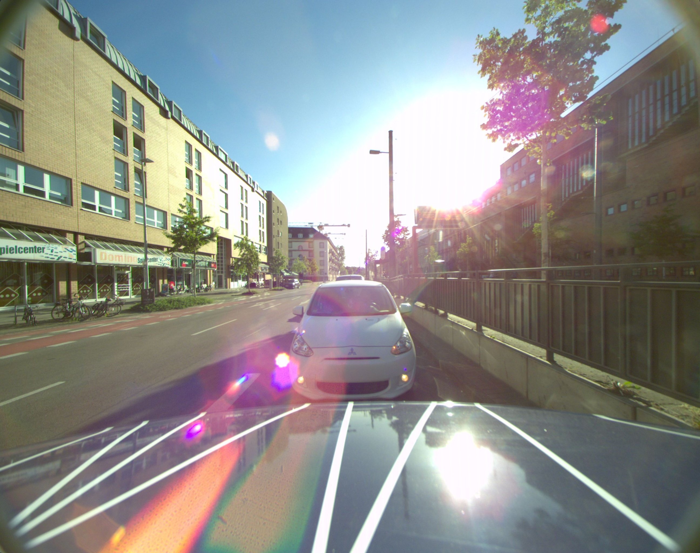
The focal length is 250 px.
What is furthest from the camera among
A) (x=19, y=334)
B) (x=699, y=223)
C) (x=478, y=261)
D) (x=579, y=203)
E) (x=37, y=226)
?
(x=478, y=261)

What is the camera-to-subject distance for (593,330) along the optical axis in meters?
2.03

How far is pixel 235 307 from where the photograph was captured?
15.7m

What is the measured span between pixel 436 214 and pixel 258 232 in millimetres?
42276

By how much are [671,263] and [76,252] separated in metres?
44.3

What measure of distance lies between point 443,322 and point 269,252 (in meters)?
50.2

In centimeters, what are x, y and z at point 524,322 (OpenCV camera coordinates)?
(202, 51, 287)

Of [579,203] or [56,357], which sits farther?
[579,203]

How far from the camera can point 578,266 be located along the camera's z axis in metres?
29.5

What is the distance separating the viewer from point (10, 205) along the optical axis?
12548 mm

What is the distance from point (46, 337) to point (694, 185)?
39866 mm

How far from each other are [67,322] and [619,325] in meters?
17.4

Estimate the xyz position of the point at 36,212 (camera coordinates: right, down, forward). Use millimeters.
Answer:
(-17392, -3653, 13579)

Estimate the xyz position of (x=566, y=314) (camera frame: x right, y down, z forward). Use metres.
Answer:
(2.03, 0.33, 2.31)

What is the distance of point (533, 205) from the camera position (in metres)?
41.7

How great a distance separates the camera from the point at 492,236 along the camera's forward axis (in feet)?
150

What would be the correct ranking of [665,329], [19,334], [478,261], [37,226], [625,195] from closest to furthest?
[665,329]
[19,334]
[37,226]
[625,195]
[478,261]

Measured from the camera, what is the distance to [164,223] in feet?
75.6

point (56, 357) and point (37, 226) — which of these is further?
point (37, 226)

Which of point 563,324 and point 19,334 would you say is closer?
point 563,324

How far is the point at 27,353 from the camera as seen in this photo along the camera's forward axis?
6.37 m

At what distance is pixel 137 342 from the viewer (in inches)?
281

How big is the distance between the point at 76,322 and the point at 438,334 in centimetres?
1485
